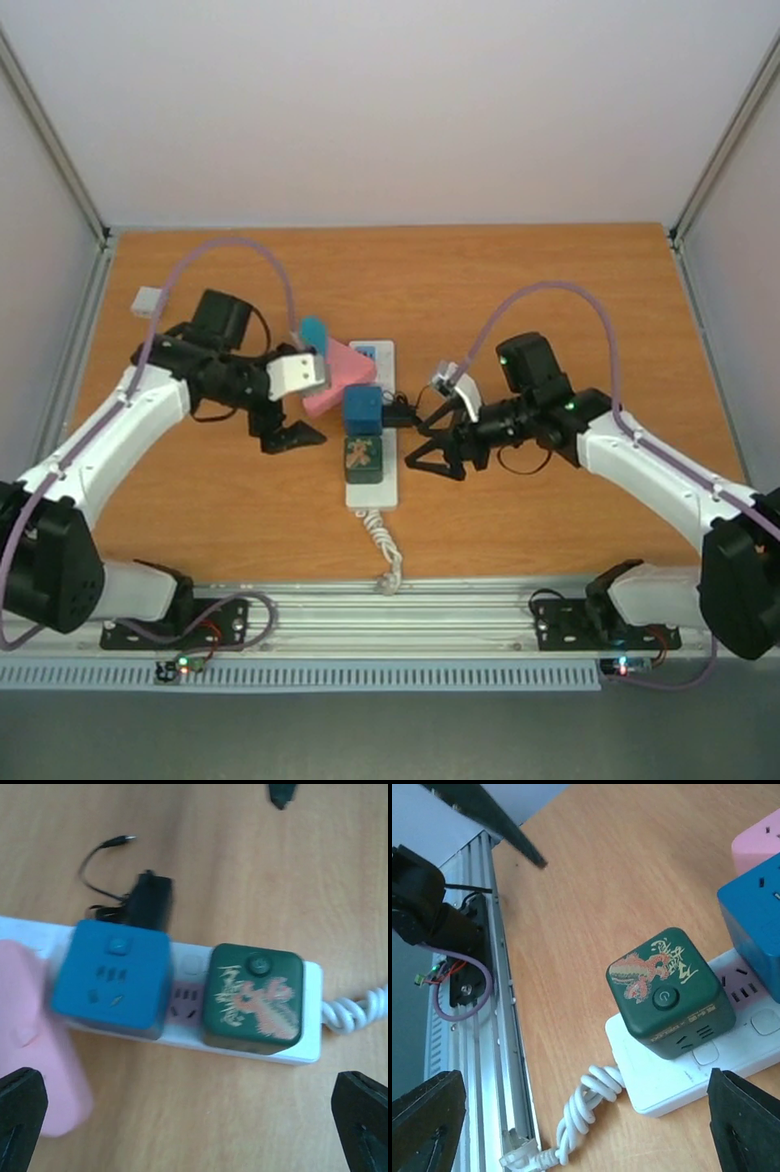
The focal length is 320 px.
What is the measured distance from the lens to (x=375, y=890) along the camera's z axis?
30.8cm

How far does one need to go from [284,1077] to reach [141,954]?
153mm

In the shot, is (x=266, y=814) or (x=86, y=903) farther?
(x=266, y=814)

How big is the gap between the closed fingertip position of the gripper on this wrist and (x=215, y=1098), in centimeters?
16.1

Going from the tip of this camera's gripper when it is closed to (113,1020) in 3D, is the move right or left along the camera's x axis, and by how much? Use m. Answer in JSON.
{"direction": "left", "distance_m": 0.042}

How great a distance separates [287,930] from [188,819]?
0.519 feet

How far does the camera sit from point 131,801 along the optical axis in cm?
33.7

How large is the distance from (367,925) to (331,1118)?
17.5cm

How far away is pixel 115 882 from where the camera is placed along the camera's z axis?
303 millimetres

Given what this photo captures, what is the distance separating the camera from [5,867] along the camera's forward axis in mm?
306

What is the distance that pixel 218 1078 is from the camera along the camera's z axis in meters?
0.249

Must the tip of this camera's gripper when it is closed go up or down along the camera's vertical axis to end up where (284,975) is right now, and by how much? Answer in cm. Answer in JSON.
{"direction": "up", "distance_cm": 3.4}

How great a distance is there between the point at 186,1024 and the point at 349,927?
18.1 cm

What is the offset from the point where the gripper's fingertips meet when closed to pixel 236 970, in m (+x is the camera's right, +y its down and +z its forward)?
(0.026, -0.038, 0.087)

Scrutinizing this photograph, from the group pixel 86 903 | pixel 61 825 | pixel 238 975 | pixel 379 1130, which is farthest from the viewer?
pixel 61 825

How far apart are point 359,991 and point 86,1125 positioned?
248 mm

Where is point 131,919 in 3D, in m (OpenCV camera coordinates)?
(-0.041, -0.038, 0.206)

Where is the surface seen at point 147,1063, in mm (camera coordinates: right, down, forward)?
(-37, 68, 250)

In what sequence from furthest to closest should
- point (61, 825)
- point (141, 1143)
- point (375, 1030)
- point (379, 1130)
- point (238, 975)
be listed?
point (61, 825)
point (375, 1030)
point (141, 1143)
point (238, 975)
point (379, 1130)

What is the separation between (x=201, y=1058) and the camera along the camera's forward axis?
9.97 inches

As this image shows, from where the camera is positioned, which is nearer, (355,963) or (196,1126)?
(196,1126)

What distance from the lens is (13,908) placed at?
0.292 meters

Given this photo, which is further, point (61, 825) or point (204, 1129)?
point (61, 825)

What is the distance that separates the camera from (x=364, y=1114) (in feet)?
0.257

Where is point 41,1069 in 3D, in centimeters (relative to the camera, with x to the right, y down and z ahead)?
(-9.4, 5.6, 19.2)

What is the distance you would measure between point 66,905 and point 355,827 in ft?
1.001

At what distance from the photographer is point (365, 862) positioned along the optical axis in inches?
12.52
